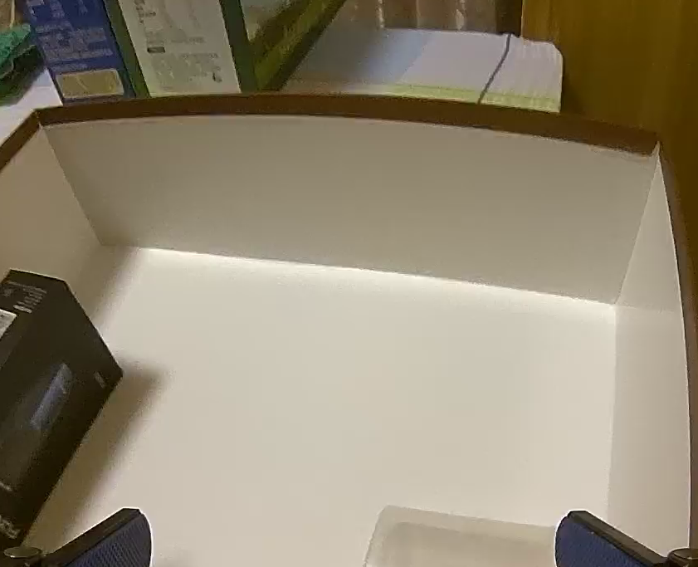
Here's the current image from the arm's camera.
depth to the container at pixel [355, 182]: 311 millimeters
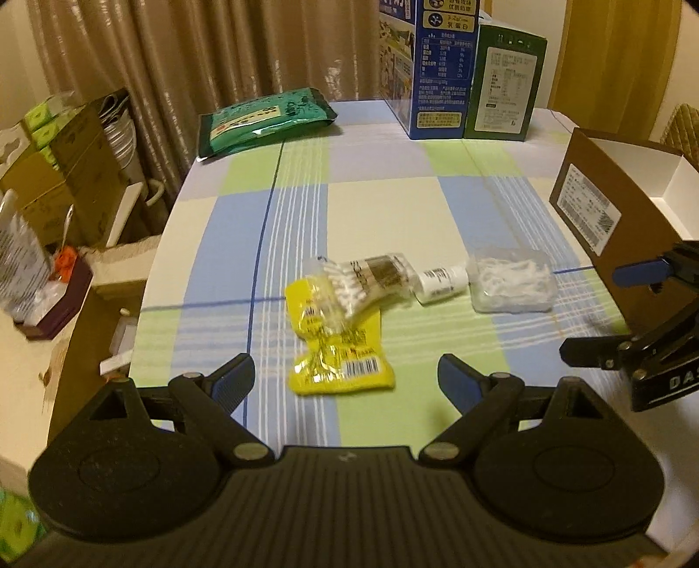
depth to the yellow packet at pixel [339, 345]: 251 millimeters
